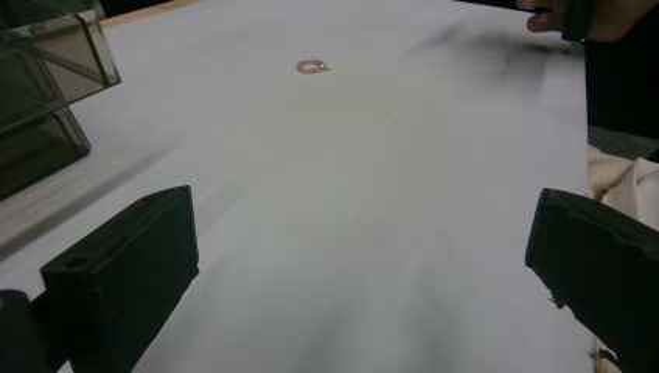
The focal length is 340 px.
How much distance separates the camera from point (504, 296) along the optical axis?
15.7cm

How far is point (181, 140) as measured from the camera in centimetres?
23.8

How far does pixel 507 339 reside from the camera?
0.141 m

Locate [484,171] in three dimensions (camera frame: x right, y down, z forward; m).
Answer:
(0.103, -0.010, 0.225)

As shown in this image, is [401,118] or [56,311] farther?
[401,118]

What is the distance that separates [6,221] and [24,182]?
0.091 ft

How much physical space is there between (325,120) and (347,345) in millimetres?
174

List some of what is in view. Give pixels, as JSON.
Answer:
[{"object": "ring", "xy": [313, 67]}]

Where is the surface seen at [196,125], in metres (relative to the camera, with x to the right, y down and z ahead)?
(-0.100, -0.047, 0.253)

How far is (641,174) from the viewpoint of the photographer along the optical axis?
0.874 feet

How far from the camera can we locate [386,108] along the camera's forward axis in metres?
0.283

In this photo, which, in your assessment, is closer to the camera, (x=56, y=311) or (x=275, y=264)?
(x=56, y=311)

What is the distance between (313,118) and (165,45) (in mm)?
223

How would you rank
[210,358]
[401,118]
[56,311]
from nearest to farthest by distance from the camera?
[56,311]
[210,358]
[401,118]

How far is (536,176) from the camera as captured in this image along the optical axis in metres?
0.224

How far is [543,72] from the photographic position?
346 mm

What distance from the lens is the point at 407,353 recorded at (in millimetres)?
135

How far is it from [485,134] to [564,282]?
21.0 centimetres
